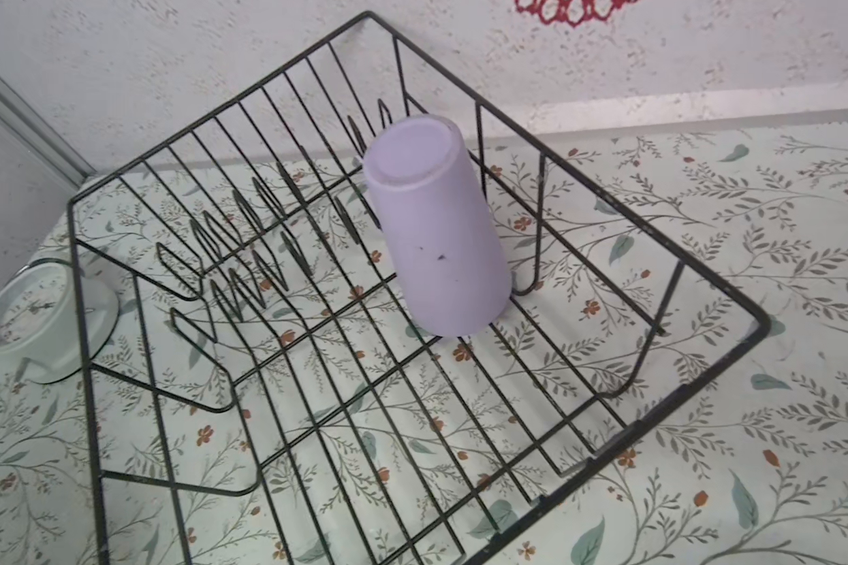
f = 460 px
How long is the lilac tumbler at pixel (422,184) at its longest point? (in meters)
0.143 m
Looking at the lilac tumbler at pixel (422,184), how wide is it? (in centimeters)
6.7 cm
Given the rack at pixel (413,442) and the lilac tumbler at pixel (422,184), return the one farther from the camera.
the rack
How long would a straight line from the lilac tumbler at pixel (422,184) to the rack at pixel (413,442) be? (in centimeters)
18.1 cm
